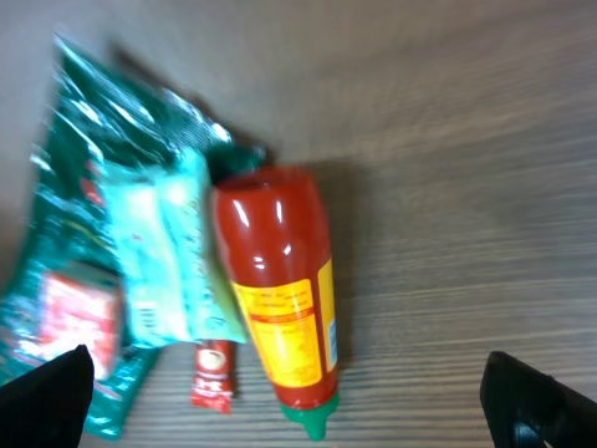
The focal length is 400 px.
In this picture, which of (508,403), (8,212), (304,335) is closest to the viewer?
(508,403)

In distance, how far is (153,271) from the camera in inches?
9.67

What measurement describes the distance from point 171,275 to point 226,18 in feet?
0.51

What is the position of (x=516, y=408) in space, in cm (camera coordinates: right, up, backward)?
(4.4, -3.7, -8.2)

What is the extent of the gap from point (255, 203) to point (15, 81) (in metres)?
0.21

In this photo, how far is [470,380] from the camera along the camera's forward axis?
25.4 cm

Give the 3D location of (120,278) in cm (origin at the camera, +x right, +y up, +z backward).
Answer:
(-12.0, -3.6, -26.8)

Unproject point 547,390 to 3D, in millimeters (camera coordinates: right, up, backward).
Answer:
(45, -30, -74)

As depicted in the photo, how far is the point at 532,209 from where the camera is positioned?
219 millimetres

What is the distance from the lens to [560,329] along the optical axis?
233mm

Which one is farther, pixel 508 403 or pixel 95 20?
pixel 95 20

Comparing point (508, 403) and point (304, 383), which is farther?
point (304, 383)

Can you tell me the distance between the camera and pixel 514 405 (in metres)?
0.08

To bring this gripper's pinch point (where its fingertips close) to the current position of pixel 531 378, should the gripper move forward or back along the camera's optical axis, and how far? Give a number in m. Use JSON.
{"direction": "back", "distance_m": 0.017}

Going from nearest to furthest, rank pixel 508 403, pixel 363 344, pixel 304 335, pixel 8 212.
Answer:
pixel 508 403, pixel 304 335, pixel 363 344, pixel 8 212

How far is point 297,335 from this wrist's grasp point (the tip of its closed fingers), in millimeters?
124

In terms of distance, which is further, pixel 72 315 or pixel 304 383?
pixel 72 315

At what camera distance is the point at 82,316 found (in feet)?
0.87

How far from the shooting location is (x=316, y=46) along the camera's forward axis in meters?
0.22

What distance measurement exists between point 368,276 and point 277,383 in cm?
8.4

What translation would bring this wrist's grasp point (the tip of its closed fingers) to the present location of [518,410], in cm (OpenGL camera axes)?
(4.7, -0.3, 1.3)

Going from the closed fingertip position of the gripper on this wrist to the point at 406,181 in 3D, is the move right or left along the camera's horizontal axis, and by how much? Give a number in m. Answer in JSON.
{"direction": "right", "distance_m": 0.064}

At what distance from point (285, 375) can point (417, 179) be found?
0.13 meters

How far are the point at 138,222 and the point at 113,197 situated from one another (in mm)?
21

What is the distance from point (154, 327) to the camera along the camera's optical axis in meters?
0.25

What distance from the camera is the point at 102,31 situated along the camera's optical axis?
9.73 inches

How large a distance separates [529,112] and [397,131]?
65 mm
